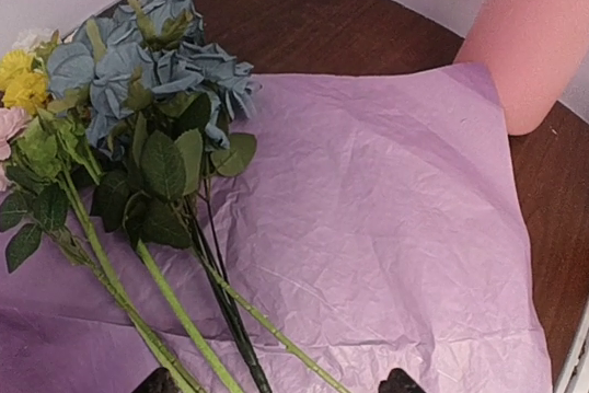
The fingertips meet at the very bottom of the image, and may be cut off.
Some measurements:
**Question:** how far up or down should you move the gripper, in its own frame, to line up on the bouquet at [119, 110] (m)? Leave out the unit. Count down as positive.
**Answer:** -0.04

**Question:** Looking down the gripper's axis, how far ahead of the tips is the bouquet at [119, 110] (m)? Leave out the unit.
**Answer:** 0.19

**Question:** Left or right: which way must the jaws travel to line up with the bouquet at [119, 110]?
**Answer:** left

